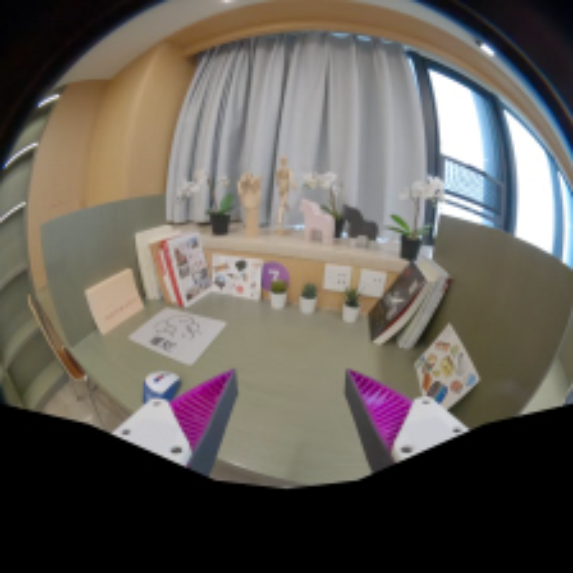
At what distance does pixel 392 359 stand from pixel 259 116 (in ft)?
3.802

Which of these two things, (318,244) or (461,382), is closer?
(461,382)

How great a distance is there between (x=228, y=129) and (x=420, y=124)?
0.975m

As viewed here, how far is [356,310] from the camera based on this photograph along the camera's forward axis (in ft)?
2.268

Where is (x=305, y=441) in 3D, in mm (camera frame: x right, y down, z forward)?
(34, 279, 329)

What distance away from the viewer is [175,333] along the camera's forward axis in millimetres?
589

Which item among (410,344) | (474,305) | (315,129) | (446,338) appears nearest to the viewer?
(474,305)

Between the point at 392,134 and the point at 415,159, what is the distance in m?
0.165

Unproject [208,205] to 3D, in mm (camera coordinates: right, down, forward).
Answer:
(-394, -402, 1029)

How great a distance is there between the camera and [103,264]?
0.550 meters

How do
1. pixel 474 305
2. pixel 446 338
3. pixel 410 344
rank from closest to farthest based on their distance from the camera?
pixel 474 305
pixel 446 338
pixel 410 344

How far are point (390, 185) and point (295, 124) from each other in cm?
55.3

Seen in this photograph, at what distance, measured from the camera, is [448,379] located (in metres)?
0.350

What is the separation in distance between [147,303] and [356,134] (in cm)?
114.6

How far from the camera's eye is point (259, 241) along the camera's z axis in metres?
0.781

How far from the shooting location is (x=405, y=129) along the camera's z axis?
2.525 feet

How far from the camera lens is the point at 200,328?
0.630 meters

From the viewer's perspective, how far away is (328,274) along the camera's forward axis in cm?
73.9

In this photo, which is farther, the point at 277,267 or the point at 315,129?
the point at 315,129

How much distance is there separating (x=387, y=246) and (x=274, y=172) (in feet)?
2.101

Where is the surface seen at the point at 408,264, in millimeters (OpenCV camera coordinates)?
(389, -68, 643)

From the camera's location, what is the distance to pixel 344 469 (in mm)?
268

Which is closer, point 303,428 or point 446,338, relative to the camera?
point 303,428
